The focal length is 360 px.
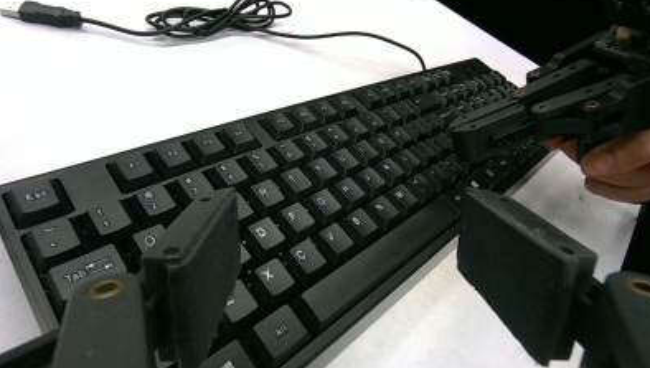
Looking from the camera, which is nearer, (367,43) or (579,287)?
(579,287)

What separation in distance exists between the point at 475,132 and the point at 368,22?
27.9 cm

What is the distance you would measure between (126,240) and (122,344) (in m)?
0.108

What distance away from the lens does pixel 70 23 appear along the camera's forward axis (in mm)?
250

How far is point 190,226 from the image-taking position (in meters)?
0.077

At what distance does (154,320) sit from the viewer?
0.063 meters

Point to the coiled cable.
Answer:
(211, 14)

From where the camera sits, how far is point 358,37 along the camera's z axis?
0.388 metres

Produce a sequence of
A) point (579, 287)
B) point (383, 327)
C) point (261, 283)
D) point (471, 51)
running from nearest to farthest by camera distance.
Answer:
point (579, 287) → point (261, 283) → point (383, 327) → point (471, 51)

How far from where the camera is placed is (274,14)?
34.0 cm

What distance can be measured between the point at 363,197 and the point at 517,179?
0.470 feet

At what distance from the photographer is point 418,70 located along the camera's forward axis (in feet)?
1.232

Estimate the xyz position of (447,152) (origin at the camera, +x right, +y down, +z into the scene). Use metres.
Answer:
(0.088, -0.022, 0.258)

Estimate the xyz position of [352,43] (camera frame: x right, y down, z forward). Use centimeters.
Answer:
(2.8, -14.6, 37.3)

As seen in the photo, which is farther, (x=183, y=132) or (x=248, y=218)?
(x=183, y=132)

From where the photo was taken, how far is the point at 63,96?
0.208 metres

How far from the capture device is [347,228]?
183 mm

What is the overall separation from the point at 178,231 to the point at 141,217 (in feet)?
0.299
